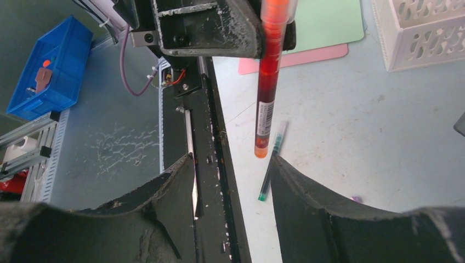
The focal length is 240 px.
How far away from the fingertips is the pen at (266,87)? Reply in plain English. Right now, the pen at (266,87) is 5.4 cm from the gripper tips.
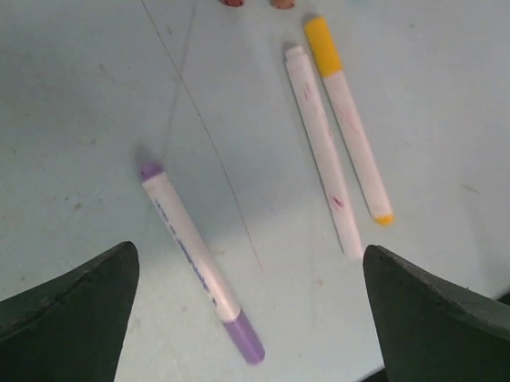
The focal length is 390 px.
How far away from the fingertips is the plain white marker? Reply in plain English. Right now, the plain white marker is 9.2 cm from the gripper tips.
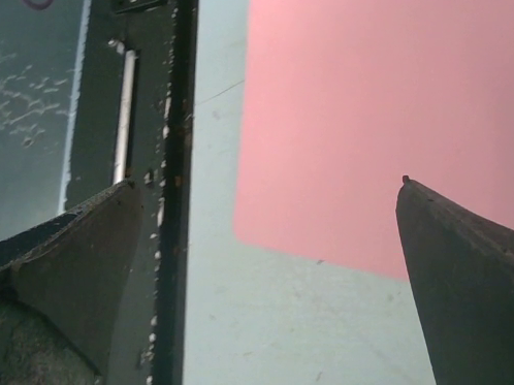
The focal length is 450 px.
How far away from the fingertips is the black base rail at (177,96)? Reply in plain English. Right now, the black base rail at (177,96) is 29.7 cm from the gripper tips.
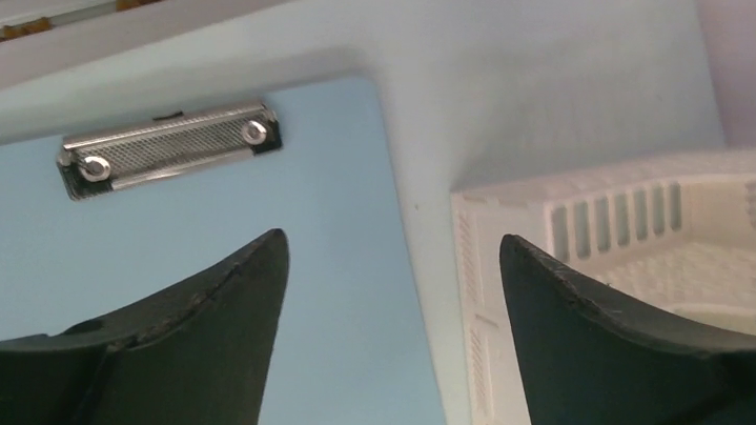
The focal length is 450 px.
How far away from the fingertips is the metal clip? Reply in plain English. Right now, the metal clip is 13.1 cm from the gripper tips.
